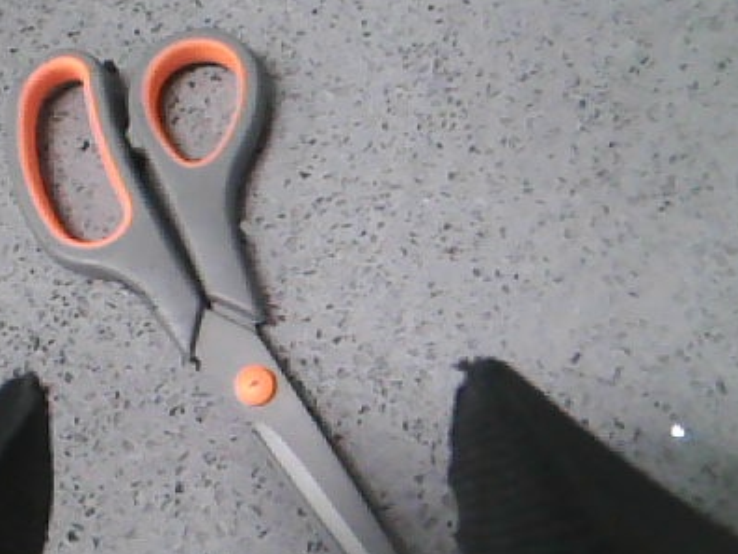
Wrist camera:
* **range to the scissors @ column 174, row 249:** 24.2 cm
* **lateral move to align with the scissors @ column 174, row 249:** 2.1 cm left
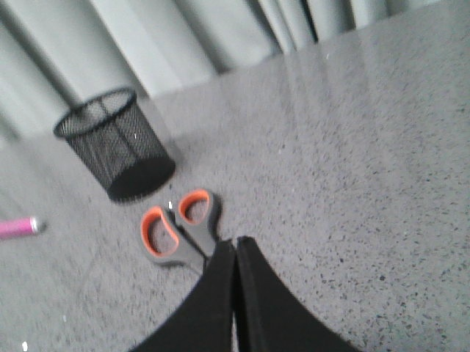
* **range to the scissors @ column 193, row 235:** 29.2 cm
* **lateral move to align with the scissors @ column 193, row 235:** 3.4 cm left
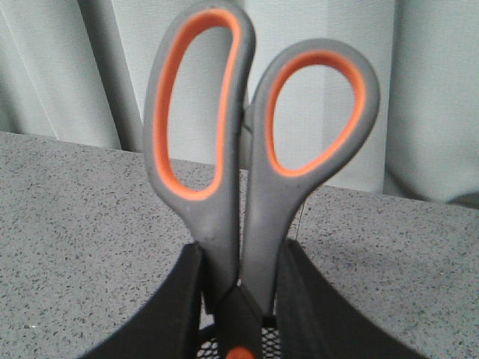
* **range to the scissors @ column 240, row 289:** 12.3 cm
